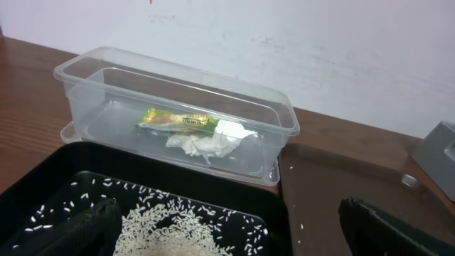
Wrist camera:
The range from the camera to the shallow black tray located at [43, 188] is 241 mm.
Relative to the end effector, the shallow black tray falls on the left.
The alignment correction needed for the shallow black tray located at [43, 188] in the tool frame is 195 mm to the left and 90 mm down.
